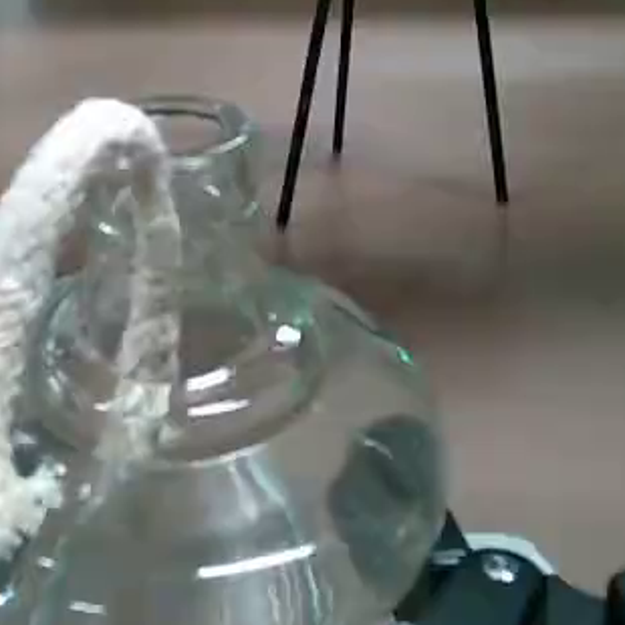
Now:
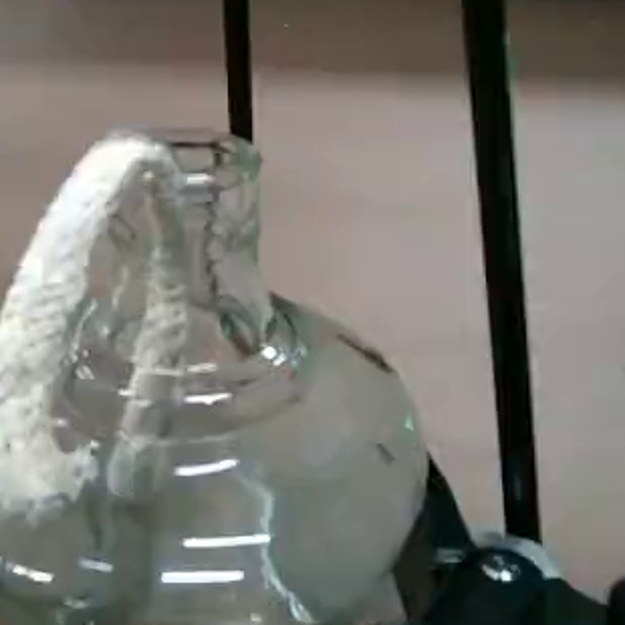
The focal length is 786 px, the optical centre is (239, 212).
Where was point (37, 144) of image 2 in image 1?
[143, 69]
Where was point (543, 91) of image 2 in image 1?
[454, 22]
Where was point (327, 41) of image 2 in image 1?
out of view
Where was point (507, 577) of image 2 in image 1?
on the gripper
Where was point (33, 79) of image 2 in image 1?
[101, 33]
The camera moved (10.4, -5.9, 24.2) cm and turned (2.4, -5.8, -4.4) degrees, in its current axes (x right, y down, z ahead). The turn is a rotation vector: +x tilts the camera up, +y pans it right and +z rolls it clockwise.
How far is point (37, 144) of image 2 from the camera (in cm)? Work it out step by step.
In image 1: (143, 69)
Lens distortion: small
Without the rotation = (143, 69) rotated by (-2.4, 5.8, 4.4) degrees = (233, 100)
Parallax in x = 233 - 37 = 196 px
Pixels from centre = 233 - 239 = -6 px
Depth = (focal length × move right - pixels from centre × move ahead) / parallax = (786 × 10.4 - (-6) × 24.2) / 196 = (8174.4 - (-145.2)) / 196 = 8319.6 / 196 = 42.4 cm
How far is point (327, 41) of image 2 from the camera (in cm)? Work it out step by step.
In image 1: out of view, so can't triangulate
Depth ≈ 73.0 cm
